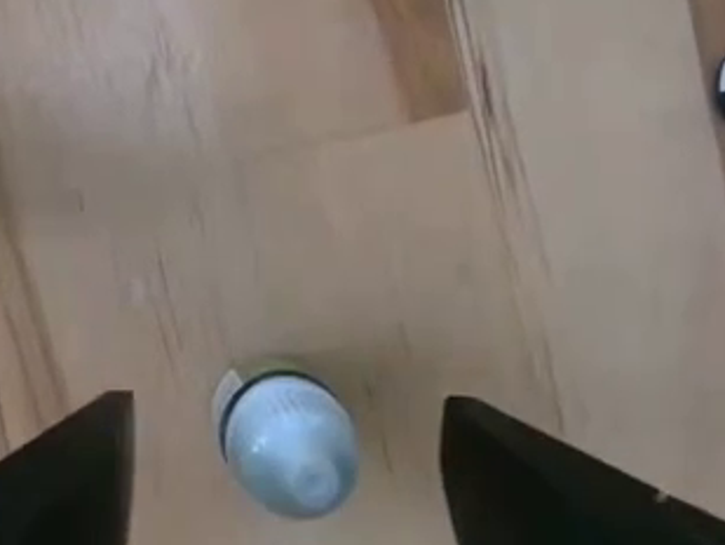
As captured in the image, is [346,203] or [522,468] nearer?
[522,468]

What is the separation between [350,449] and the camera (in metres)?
0.096

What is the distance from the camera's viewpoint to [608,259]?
0.498ft

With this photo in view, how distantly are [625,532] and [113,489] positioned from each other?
5.5 centimetres

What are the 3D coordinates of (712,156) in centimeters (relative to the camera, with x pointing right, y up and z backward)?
(6.3, 2.1, -15.3)

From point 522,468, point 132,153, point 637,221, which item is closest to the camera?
point 522,468

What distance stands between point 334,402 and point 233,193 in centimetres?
5.0

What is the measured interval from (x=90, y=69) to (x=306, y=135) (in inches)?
1.58

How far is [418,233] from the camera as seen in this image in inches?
5.65

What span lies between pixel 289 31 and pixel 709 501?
0.391ft

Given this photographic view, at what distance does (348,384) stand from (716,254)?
7.4 cm

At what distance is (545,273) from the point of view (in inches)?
5.87

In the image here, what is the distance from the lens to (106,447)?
8.2cm

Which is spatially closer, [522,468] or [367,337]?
[522,468]

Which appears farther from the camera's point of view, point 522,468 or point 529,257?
point 529,257

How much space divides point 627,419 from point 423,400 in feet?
0.131

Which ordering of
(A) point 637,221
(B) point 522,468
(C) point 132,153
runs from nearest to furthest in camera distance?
(B) point 522,468
(C) point 132,153
(A) point 637,221

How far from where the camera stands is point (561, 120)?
147mm

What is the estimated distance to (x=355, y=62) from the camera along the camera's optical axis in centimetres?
13.8

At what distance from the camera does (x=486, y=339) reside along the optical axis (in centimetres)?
14.7

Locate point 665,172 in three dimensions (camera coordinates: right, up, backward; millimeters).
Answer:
(55, 18, -152)

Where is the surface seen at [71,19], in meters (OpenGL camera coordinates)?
(-0.051, 0.044, -0.128)

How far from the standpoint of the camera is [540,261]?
5.86 inches
